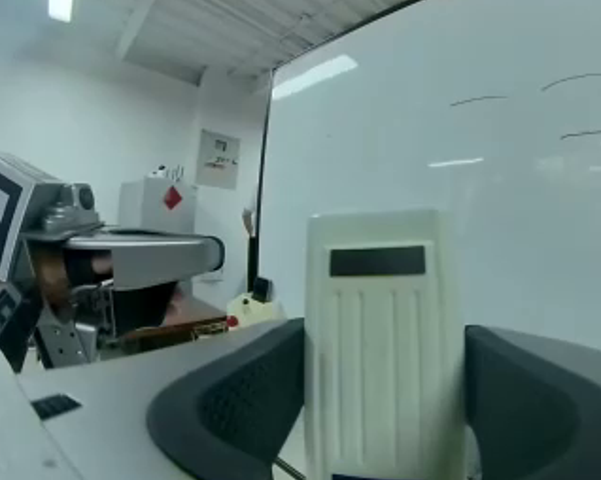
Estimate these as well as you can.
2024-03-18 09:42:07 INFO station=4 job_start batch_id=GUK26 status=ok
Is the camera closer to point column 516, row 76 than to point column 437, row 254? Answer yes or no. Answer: no
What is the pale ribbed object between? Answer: It is between the two dark fingers of the gripper.
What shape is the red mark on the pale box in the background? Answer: The red mark is diamond-shaped.
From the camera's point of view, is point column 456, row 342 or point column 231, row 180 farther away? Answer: Point column 231, row 180 is more distant.
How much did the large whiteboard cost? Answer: The photo doesn't show the whiteboard's price, so I can't tell.
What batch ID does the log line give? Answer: The batch ID in the log line is GUK26.
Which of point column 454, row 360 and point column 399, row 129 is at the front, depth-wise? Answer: The closer one is point column 454, row 360.
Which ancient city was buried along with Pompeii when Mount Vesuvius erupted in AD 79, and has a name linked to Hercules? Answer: That city was Herculaneum.
